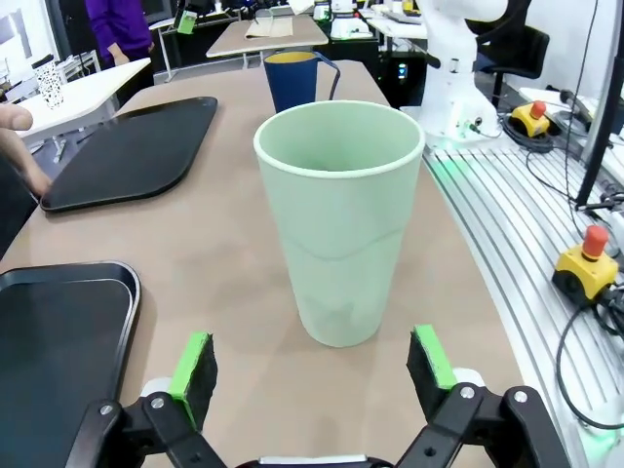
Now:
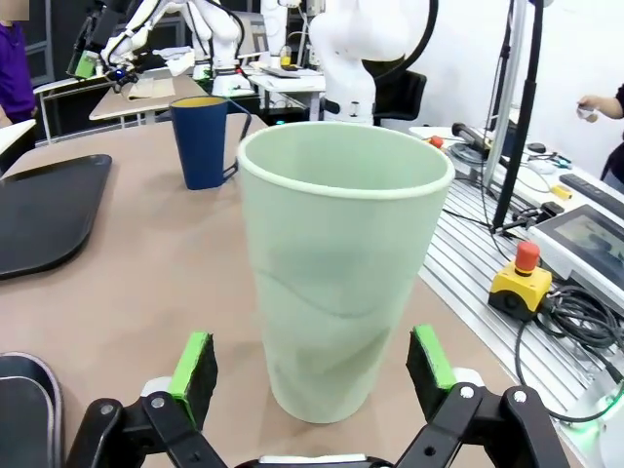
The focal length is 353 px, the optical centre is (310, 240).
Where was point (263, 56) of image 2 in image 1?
[386, 0]
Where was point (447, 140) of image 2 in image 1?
[553, 107]
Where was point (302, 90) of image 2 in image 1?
[420, 37]
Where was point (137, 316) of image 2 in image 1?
[215, 240]
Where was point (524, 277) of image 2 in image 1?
[589, 262]
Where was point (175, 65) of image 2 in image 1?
[296, 4]
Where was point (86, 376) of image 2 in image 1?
[164, 283]
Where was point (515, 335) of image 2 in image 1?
[567, 319]
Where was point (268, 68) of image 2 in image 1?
[389, 12]
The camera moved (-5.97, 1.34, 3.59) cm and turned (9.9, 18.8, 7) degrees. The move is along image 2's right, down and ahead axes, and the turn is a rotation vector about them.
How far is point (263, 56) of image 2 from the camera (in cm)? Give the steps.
Same point in image 1: (386, 0)
Lens distortion: too large to triangulate
Depth ~ 265.1 cm
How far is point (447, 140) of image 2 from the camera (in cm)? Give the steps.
Same point in image 1: (553, 107)
Lens distortion: too large to triangulate
Depth ~ 101.4 cm
